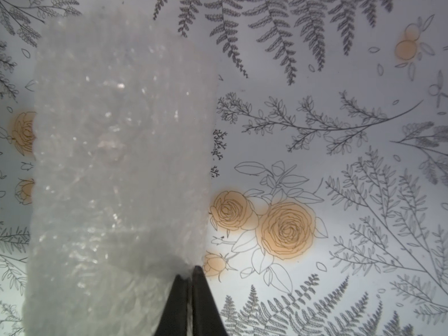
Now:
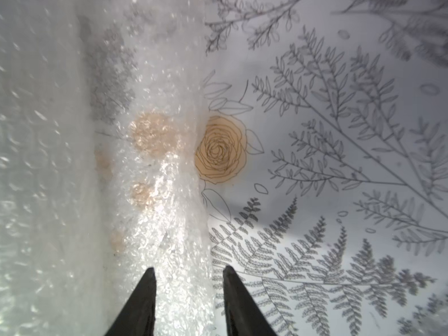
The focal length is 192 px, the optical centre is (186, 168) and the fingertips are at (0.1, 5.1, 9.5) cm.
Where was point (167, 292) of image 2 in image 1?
out of view
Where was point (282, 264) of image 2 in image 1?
[331, 331]
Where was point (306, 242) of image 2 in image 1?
[351, 313]
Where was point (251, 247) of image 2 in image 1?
[306, 316]
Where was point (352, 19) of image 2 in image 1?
[403, 148]
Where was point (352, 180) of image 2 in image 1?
[391, 265]
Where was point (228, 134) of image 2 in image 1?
[300, 218]
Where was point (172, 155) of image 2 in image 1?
[245, 230]
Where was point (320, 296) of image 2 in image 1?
out of view
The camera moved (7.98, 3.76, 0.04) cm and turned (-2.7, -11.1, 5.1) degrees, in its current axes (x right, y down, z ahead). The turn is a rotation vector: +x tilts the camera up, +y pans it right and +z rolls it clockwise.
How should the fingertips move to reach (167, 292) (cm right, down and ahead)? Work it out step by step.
Same point in image 1: out of view, so can't triangulate
Estimated depth ~ 13.9 cm
Right of the camera ~ -1.4 cm
Down from the camera ~ 8.4 cm
From the fingertips = (right, down, depth) - fingertips = (-1.4, 8.4, 13.9) - (0.1, 5.1, 9.5) = (-1.5, 3.3, 4.4) cm
Between the fingers? no
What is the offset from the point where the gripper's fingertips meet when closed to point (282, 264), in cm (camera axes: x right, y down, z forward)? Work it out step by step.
Same point in image 1: (331, 331)
Lens distortion: small
Corrected for the turn = (331, 331) rotated by (2.7, 11.1, -5.1) degrees = (409, 329)
Parallax in x = 409 - 282 = 127 px
Pixels from centre = 409 - 186 = 223 px
Depth = (focal length * move right - pixels from centre * move ahead) / parallax = (192 * 7.98 - 223 * 0.04) / 127 = (1532.16 - 8.92) / 127 = 1523.24 / 127 = 12.0 cm
Right of the camera ~ 6.0 cm
Down from the camera ~ 5.6 cm
From the fingertips = (right, down, depth) - fingertips = (6.0, 5.6, 12.0) - (0.1, 5.1, 9.5) = (5.9, 0.5, 2.5) cm
Between the fingers? no
